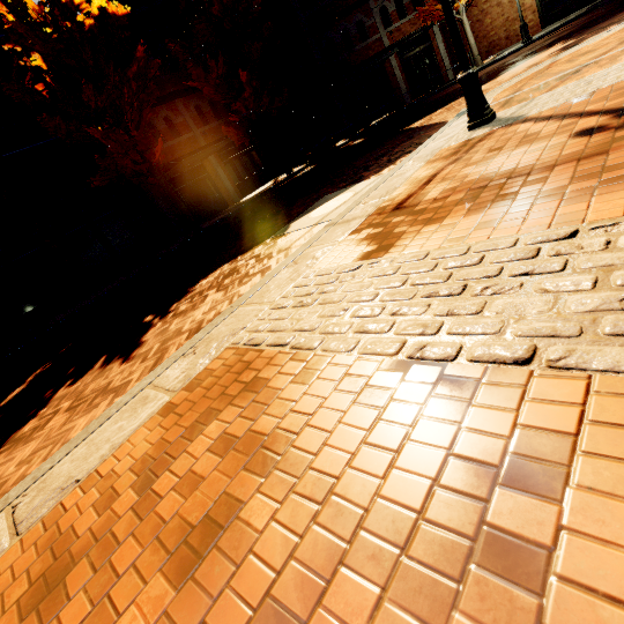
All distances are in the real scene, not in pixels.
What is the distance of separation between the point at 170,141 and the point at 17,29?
7390mm

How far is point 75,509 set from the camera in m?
2.45

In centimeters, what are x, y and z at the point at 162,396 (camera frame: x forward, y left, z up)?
(319, 125, -71)

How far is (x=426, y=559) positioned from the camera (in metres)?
1.16

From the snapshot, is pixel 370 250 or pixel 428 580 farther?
pixel 370 250

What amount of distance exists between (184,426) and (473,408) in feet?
6.38

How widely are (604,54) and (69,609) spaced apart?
378 inches

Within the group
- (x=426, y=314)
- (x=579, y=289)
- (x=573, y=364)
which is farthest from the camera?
(x=426, y=314)

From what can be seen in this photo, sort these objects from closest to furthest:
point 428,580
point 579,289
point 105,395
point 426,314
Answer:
1. point 428,580
2. point 579,289
3. point 426,314
4. point 105,395

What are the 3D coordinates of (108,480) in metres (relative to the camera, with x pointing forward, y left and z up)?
(2.56, 1.35, -1.11)

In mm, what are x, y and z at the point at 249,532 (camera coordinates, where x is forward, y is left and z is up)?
(1599, 262, -923)

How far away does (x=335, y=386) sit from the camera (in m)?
2.14

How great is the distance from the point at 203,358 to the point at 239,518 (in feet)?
6.36

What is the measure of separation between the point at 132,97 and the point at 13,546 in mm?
15995

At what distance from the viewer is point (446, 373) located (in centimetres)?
176

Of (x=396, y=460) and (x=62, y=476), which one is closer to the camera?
(x=396, y=460)

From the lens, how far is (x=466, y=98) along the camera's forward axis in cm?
594

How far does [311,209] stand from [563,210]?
6064 mm

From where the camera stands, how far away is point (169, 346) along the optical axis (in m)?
4.83

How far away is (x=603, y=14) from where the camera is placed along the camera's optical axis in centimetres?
1271

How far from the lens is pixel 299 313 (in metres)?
3.21

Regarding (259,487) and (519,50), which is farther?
(519,50)

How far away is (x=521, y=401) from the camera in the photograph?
144 cm
